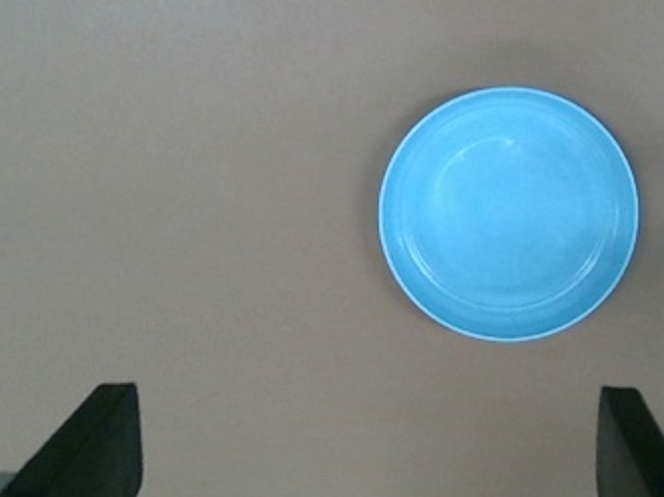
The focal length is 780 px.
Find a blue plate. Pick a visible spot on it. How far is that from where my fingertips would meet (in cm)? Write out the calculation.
Where the fingertips would meet: pixel (368, 432), depth ≈ 16.4 cm
Blue plate: pixel (510, 213), depth ≈ 61.9 cm
Forward = object depth - fingertip depth = 61.9 - 16.4 = 45.5 cm
Right of the fingertips ≈ 8.4 cm
Down from the fingertips ≈ -0.3 cm
Distance = √(forward² + right² + down²) = √(45.5² + 8.4² + (-0.3)²) = 46.3 cm
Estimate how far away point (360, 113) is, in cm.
61.8
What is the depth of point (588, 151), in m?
0.607
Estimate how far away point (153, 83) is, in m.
0.619
